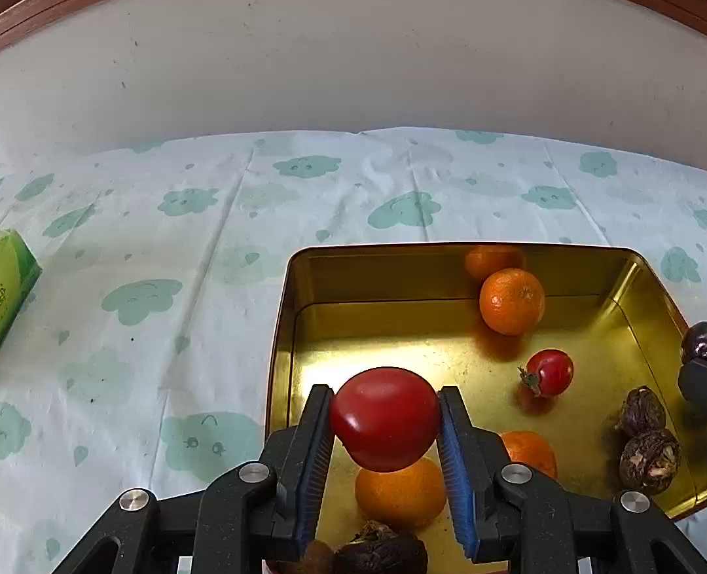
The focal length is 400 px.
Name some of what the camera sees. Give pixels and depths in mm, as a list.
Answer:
- tablecloth [119, 307]: 269 mm
- large red tomato [385, 417]: 100 mm
- small red tomato [548, 372]: 199 mm
- gold tin tray [420, 347]: 242 mm

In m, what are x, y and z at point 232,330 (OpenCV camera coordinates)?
(-0.079, 0.028, 0.254)

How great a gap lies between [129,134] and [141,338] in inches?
19.77

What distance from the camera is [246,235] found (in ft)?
1.061

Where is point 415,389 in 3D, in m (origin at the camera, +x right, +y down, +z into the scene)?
(0.016, 0.028, 0.105)

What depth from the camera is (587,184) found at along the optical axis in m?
0.382

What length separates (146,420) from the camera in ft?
0.678

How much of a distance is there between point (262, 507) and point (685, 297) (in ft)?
1.191

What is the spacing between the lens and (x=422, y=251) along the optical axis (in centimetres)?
23.6

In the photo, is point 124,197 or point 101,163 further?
point 101,163

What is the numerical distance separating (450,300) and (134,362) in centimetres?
21.7

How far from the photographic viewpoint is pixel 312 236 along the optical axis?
1.050 feet

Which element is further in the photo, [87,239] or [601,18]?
[601,18]

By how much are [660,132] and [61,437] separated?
34.69 inches

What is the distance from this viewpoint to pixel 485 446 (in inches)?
3.32

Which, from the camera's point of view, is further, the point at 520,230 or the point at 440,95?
the point at 440,95

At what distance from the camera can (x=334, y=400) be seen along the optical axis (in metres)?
0.109

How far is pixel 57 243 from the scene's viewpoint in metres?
0.330
